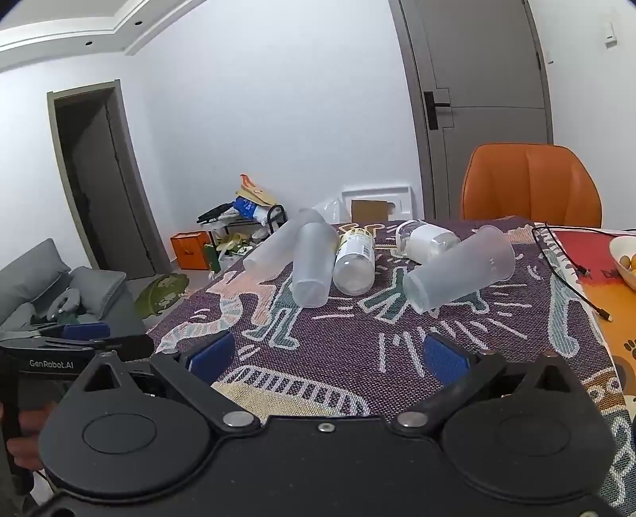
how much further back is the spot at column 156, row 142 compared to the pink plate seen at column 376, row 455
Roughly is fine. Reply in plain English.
The camera can't see the pink plate from here.
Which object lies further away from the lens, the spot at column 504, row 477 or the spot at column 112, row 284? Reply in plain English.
I'd go with the spot at column 112, row 284.
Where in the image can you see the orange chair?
column 531, row 187
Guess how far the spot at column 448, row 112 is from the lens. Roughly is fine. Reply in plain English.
Its depth is about 137 centimeters.
